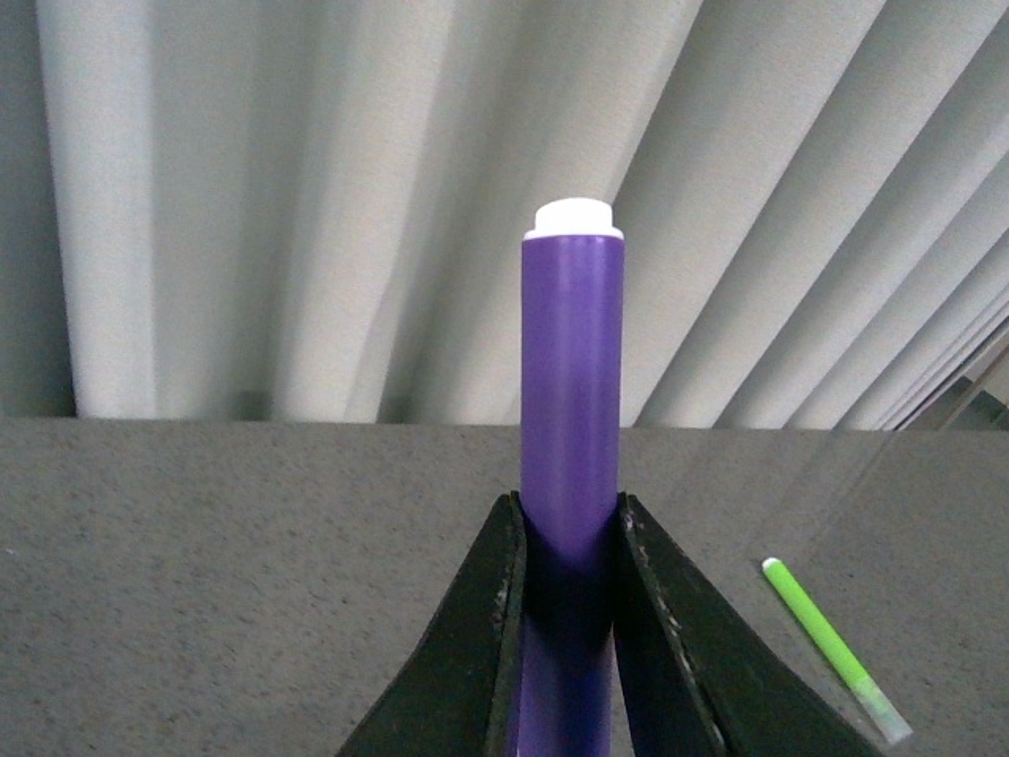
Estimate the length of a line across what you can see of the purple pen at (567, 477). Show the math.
Actual span ≈ 1.4 cm
Opposite edges: (522, 477), (617, 478)
Apparent span = sqrt((617 - 522)^2 + (478 - 477)^2) = 95 px
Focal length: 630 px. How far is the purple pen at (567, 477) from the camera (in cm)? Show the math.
Distance from the camera = focal length * actual span / apparent span = 630 * 1.4 / 95 = 9.3 cm
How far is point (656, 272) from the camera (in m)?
0.474
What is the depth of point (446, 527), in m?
0.420
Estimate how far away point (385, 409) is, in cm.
50.5
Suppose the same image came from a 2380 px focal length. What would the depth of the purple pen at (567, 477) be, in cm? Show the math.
Distance from the camera = focal length * actual span / apparent span = 2380 * 1.4 / 95 = 35.1 cm
